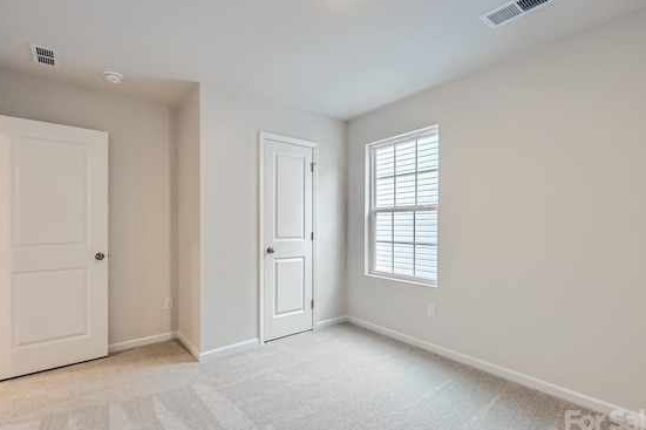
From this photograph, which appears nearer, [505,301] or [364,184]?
[505,301]

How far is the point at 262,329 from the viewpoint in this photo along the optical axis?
3109 mm

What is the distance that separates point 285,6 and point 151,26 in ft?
2.81

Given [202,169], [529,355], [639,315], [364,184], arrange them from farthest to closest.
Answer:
[364,184], [202,169], [529,355], [639,315]

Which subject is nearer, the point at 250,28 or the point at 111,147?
the point at 250,28

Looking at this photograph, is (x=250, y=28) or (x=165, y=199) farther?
(x=165, y=199)

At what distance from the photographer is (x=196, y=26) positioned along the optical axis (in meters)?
2.06

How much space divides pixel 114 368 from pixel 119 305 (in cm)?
62

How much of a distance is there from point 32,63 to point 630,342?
4483mm

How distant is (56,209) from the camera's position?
2.61 meters

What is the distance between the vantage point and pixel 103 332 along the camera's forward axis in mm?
2788

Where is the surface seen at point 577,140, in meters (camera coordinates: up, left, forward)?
(0.48, -1.65, 2.23)

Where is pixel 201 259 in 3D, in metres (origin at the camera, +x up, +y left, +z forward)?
(-0.39, 1.07, 2.79)

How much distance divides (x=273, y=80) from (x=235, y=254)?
1573mm

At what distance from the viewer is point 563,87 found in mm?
2298

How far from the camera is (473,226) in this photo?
9.02 feet

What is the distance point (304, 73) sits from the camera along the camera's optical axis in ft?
8.87

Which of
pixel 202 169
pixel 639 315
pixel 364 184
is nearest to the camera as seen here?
pixel 639 315

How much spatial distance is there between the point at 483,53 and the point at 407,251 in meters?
1.78

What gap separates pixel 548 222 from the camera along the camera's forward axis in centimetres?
234

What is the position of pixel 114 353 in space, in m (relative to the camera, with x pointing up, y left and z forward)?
(-1.27, 1.92, 2.88)

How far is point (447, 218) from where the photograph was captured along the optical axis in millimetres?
2924

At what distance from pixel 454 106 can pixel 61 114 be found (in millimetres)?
3368
